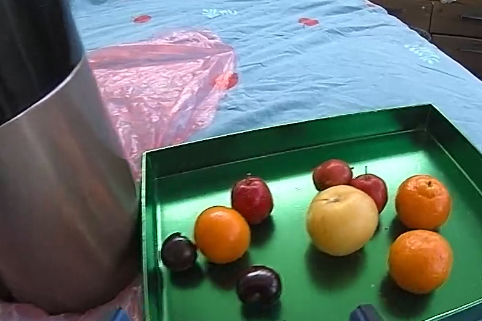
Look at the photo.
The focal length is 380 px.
Does the yellow apple come in wider than 2.1 centimetres?
(A) No
(B) Yes
Answer:
(B) Yes
Would the yellow apple have to shift to the right or to the left to be centred horizontally in the shot?
(A) right
(B) left
Answer:
(B) left
